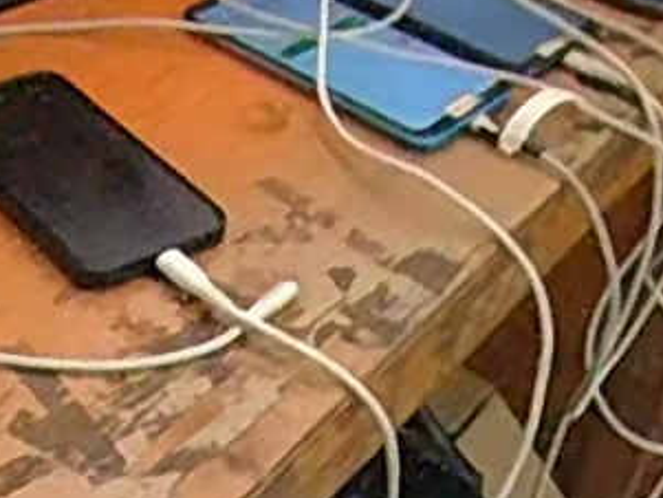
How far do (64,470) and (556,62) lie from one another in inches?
14.12

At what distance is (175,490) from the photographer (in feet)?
1.403

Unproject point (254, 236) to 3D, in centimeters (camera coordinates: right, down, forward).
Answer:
(-3.2, -0.5, 54.2)

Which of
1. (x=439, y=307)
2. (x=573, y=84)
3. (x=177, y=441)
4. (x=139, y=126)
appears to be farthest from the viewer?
(x=573, y=84)

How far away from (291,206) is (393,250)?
1.95 inches

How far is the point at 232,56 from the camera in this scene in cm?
64.0

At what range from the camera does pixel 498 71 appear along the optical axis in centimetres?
64.0

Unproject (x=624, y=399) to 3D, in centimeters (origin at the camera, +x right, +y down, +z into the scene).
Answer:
(24.8, 12.9, 113.5)

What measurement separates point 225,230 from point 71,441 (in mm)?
133

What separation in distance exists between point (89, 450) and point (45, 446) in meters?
0.015

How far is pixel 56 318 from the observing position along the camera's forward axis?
487 millimetres

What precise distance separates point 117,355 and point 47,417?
0.130 ft

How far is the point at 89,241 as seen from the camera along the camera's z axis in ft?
1.712

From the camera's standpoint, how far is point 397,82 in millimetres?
626

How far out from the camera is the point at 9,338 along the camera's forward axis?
476mm

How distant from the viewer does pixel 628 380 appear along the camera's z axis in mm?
1134

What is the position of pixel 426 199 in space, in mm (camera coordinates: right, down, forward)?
(40, -21, 560)

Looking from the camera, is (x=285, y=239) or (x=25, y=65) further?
(x=25, y=65)

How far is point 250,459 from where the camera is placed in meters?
0.444

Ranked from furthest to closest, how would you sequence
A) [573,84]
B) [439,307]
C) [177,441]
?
[573,84], [439,307], [177,441]

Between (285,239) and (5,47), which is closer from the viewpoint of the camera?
(285,239)

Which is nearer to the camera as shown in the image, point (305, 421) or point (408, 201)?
point (305, 421)

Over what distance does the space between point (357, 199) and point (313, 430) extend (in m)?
0.135
